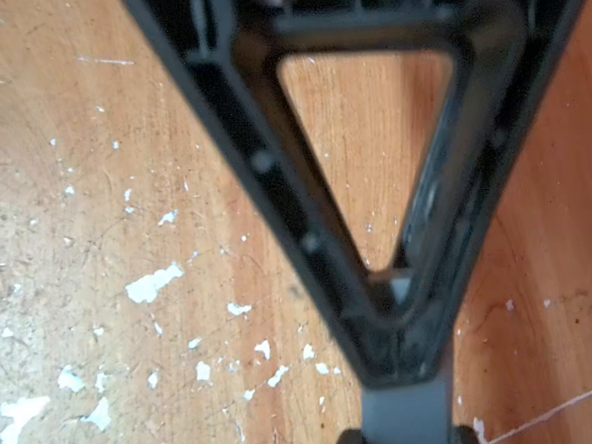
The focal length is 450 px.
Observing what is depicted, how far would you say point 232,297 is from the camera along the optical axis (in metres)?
0.195

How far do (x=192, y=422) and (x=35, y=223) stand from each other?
0.094m

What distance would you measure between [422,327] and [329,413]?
0.109m

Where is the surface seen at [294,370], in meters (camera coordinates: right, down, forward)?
(0.001, 0.055, 0.188)

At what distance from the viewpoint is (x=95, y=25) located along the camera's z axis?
8.89 inches

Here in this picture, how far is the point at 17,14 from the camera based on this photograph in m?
0.227

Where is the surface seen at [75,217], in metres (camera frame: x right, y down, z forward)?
(-0.083, -0.002, 0.205)

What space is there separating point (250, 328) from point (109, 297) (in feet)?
0.176

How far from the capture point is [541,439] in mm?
176

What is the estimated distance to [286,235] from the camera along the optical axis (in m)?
0.079

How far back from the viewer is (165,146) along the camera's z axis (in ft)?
0.693

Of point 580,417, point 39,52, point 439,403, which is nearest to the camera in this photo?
point 439,403

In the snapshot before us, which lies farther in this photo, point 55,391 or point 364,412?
point 55,391

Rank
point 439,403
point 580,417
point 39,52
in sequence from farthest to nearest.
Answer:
point 39,52
point 580,417
point 439,403

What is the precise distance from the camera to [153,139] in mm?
212

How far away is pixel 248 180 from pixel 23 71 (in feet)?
0.611

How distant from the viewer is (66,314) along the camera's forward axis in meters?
0.196

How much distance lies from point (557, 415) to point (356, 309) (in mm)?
150

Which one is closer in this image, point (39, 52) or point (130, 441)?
point (130, 441)

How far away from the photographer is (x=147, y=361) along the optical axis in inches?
7.52

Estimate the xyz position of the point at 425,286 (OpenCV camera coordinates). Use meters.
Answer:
(0.026, 0.012, 0.086)

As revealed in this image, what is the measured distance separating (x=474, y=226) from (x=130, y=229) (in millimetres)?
158

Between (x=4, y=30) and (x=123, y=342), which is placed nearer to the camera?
(x=123, y=342)
